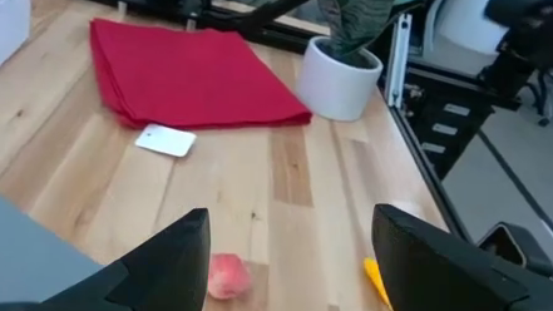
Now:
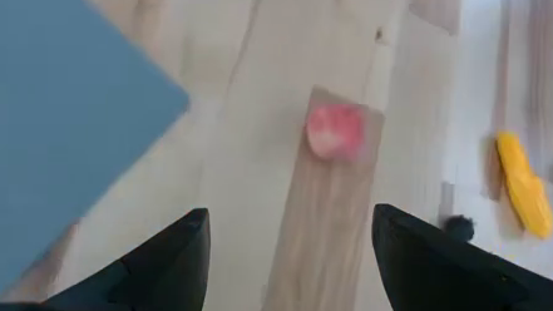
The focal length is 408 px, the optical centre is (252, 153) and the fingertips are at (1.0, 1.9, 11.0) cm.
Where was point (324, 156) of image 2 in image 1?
[221, 295]
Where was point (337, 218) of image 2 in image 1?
out of view
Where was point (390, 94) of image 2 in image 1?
[270, 250]
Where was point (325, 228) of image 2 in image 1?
out of view
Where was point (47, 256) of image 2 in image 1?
out of view
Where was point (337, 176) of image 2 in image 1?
out of view
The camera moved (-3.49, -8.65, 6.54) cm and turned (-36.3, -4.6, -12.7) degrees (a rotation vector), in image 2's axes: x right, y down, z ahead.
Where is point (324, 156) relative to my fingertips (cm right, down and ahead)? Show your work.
Match in image 1: (221, 295)
Lens distortion: small
Without the rotation = (221, 295) rotated by (36.3, 4.6, 12.7) degrees = (254, 23)
Parallax in y = 23 - 156 = -133 px
Pixels from centre = 23 - 153 = -130 px
Depth = (focal length * move down - pixels from centre * move ahead) / parallax = (408 * (-8.65) - (-130) * 6.54) / (-133) = (-3529.2 - (-850.2)) / (-133) = -2679 / (-133) = 20.1 cm
Right of the camera = (x - centre x) * depth / focal length = (324 - 252) * 20.1 / 408 = 3.5 cm
Down from the camera = (y - centre y) * depth / focal length = (156 - 153) * 20.1 / 408 = 0.1 cm
From the fingertips = (right, down, depth) - fingertips = (3.5, 0.1, 20.1) - (1.0, 1.9, 11.0) = (2.5, -1.8, 9.1) cm
If I closed now, would that point be between the fingertips? no
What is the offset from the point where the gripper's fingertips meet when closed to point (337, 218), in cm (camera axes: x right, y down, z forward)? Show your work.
Match in image 1: out of view, so can't triangulate
Depth by eye ~ 20.7 cm
Right of the camera = (x - centre x) * depth / focal length = (337 - 252) * 20.7 / 408 = 4.3 cm
Down from the camera = (y - centre y) * depth / focal length = (218 - 153) * 20.7 / 408 = 3.3 cm
From the fingertips = (right, down, depth) - fingertips = (4.3, 3.3, 20.7) - (1.0, 1.9, 11.0) = (3.3, 1.4, 9.7) cm
If I closed now, would that point be between the fingertips? no
